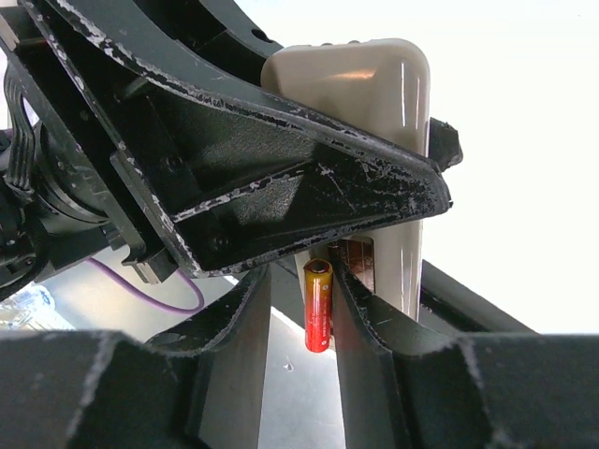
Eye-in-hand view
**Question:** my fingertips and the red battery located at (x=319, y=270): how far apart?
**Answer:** roughly 1.4 centimetres

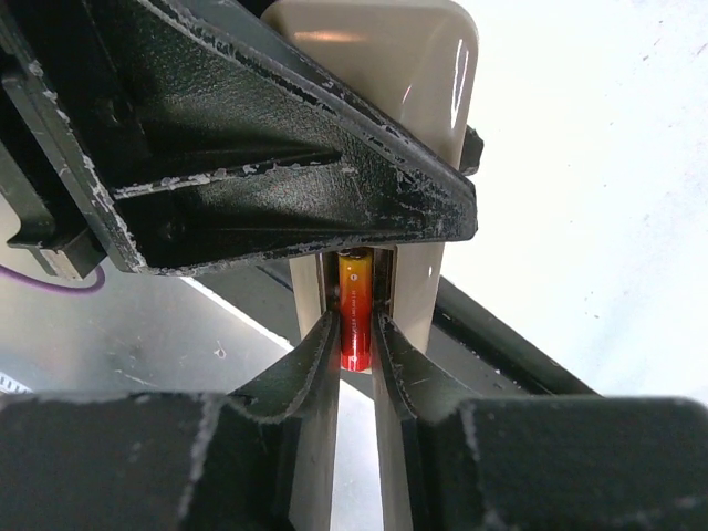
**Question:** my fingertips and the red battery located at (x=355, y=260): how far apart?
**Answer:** roughly 2.7 centimetres

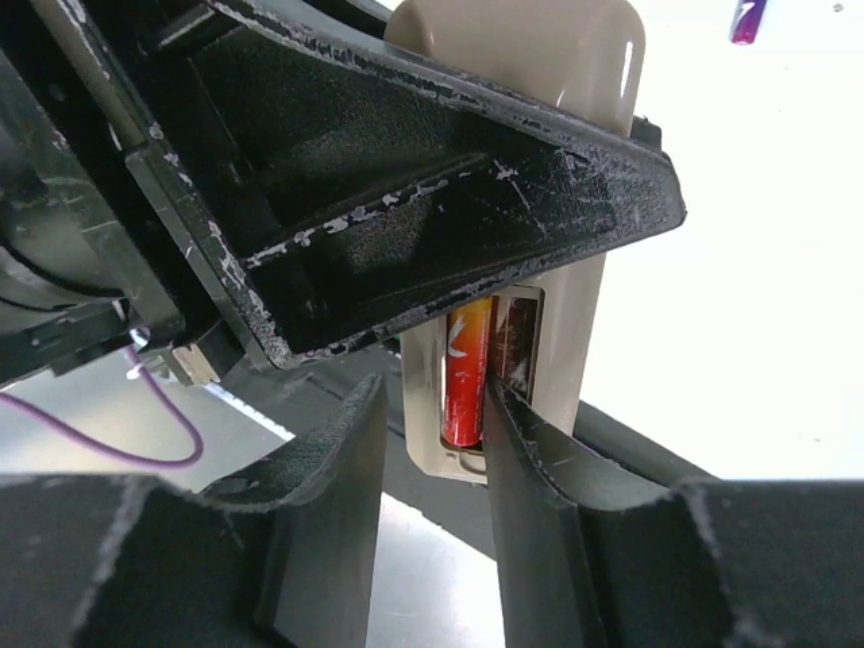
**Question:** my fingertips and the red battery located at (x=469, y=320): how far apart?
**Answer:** roughly 3.0 centimetres

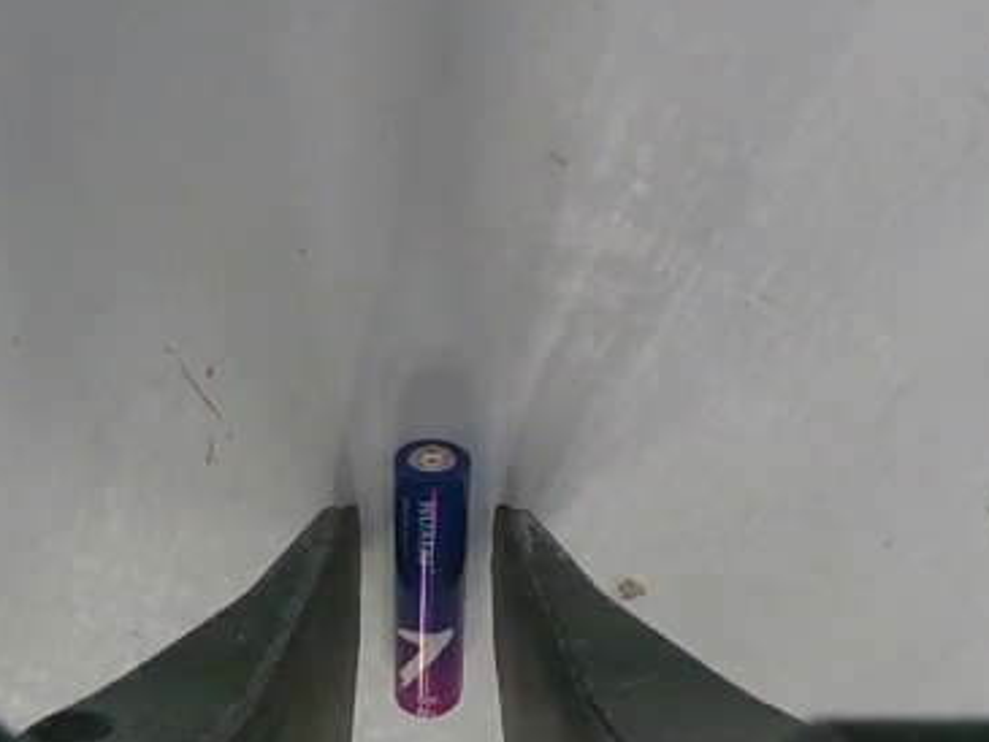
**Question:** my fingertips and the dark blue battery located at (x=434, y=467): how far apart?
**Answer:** roughly 1.2 centimetres

